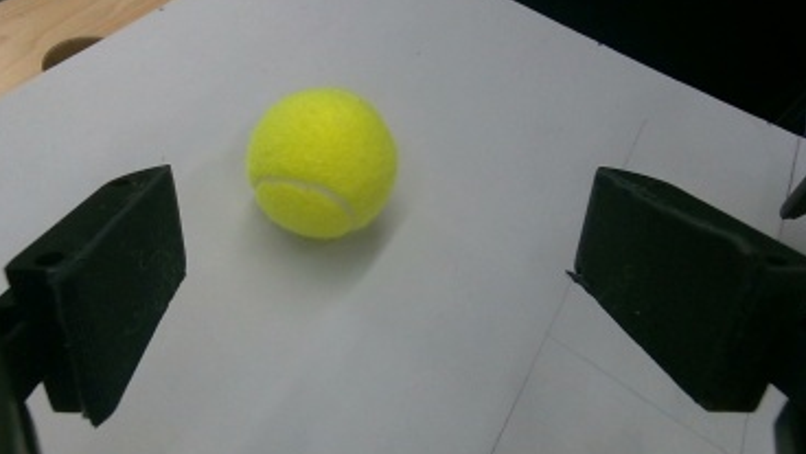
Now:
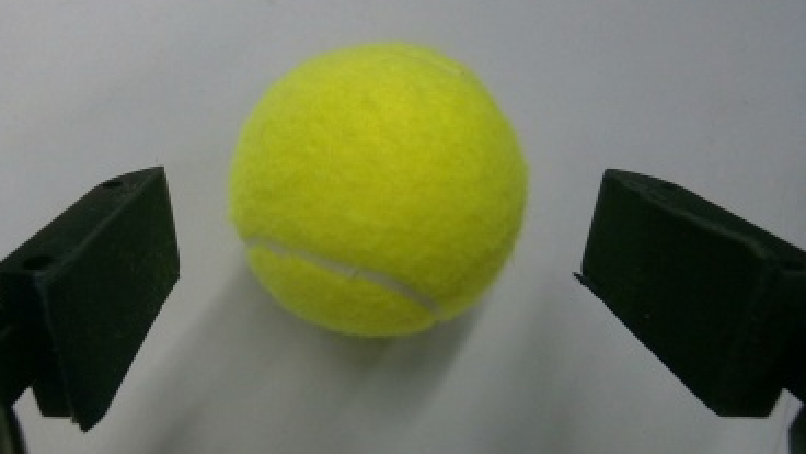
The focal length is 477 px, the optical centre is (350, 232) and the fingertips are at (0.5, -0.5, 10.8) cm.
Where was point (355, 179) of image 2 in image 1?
[308, 143]
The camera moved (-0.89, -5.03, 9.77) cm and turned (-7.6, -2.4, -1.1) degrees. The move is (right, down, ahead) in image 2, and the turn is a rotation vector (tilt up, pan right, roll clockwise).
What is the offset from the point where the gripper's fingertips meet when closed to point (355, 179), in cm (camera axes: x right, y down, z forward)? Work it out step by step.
Same point in image 1: (308, 143)
Lens distortion: small
Corrected for the turn = (308, 143) rotated by (7.6, 2.4, 1.1) degrees = (329, 75)
Shift in y = 75 - 179 = -104 px
Pixels from centre = 75 - 232 = -157 px
Depth = (focal length · move down - pixels from centre · move ahead) / shift = (477 · (-5.03) - (-157) · 9.77) / (-104) = (-2399.31 - (-1533.89)) / (-104) = -865.42 / (-104) = 8.3 cm
Right of the camera = (x - centre x) · depth / focal length = (355 - 350) · 8.3 / 477 = 0.1 cm
Down from the camera = (y - centre y) · depth / focal length = (179 - 232) · 8.3 / 477 = -0.9 cm
Offset = (right, down, depth) - fingertips = (0.1, -0.9, 8.3) - (0.5, -0.5, 10.8) = (-0.4, -0.4, -2.5) cm
Between the fingers? maybe
